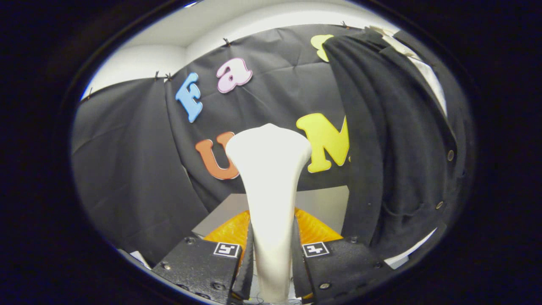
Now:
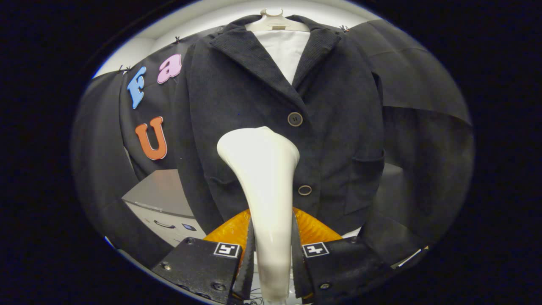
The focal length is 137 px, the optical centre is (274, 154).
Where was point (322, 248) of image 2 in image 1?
on the gripper
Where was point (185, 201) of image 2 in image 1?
hidden
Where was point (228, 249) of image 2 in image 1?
on the gripper
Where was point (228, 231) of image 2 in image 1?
on the gripper
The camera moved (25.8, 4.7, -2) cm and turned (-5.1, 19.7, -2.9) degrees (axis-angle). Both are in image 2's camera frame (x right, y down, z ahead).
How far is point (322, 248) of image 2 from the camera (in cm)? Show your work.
In image 1: it moves with the camera, so can't triangulate
Estimated depth: about 5.8 cm
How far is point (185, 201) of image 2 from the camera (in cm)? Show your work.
In image 1: hidden, so can't triangulate
Estimated depth: about 29.6 cm
